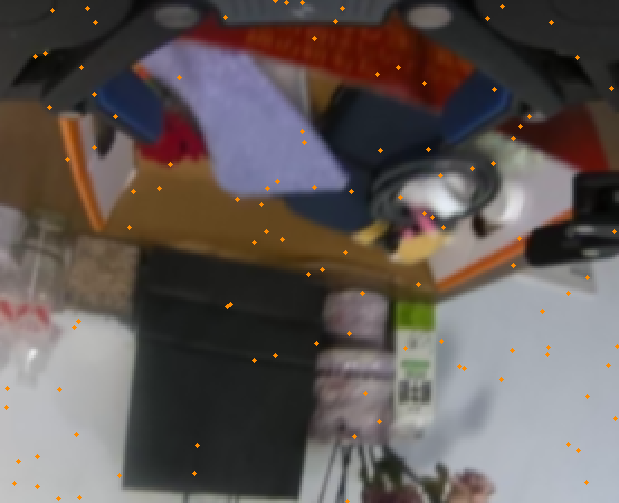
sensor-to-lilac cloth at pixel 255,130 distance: 0.237 meters
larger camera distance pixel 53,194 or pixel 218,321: pixel 218,321
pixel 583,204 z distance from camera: 0.134 meters
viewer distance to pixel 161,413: 0.499 meters
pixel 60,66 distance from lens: 0.072 meters
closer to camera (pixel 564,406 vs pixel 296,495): pixel 296,495
